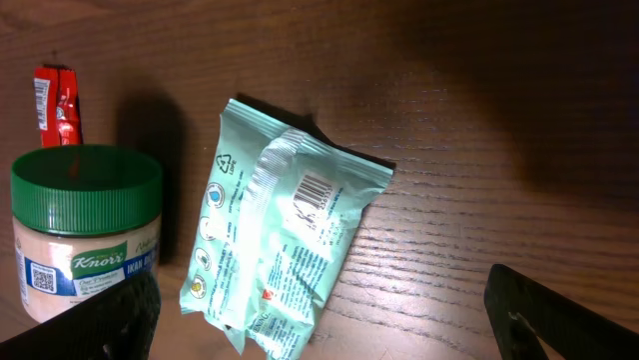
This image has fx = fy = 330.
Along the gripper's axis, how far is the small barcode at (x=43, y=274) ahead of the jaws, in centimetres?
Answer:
4.8 centimetres
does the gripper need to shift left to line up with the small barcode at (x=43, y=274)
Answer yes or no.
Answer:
yes
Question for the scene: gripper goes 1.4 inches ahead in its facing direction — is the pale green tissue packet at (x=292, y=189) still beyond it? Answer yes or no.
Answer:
yes
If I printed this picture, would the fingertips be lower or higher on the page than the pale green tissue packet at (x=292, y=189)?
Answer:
lower
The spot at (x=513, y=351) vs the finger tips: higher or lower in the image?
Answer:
lower
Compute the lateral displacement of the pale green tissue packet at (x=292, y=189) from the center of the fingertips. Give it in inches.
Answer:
left 0.4 inches
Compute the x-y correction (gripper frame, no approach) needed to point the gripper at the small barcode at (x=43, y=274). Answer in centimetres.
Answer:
left 13.2 centimetres and down 3.5 centimetres
